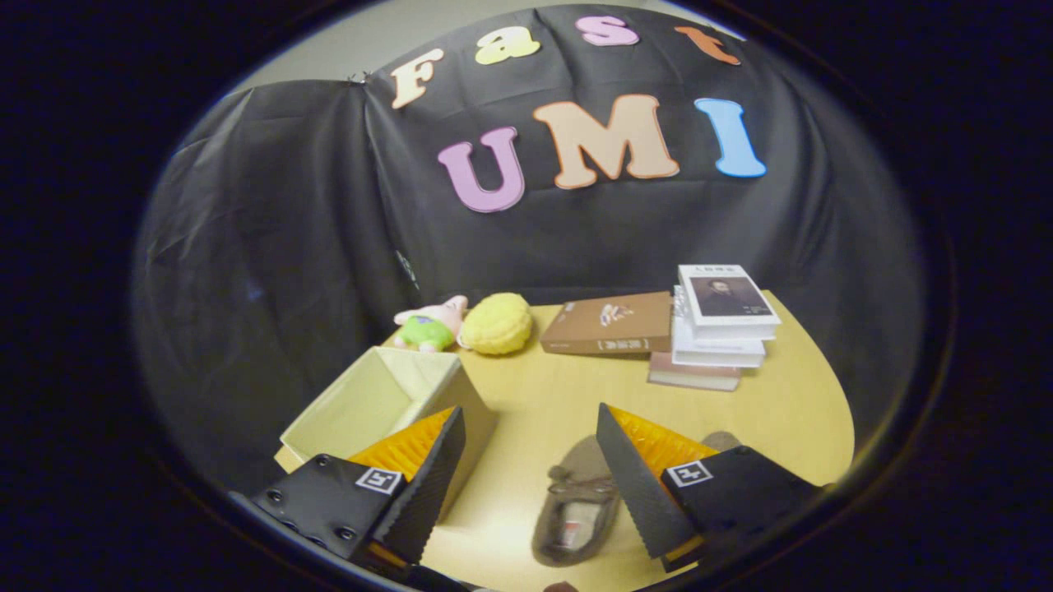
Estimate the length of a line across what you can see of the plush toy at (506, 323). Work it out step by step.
Actual size ≈ 15.4 cm
Edges: (463, 323), (532, 323)
Apparent size = 532 − 463 = 69 px
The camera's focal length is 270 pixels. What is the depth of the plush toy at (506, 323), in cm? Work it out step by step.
Distance = focal length × actual size / apparent size = 270 × 15.4 / 69 = 60.3 cm
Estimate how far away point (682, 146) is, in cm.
53.7
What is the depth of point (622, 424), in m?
0.115
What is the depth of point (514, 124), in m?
0.646
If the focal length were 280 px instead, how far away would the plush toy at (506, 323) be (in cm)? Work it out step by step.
Distance = focal length × actual size / apparent size = 280 × 15.4 / 69 = 62.5 cm
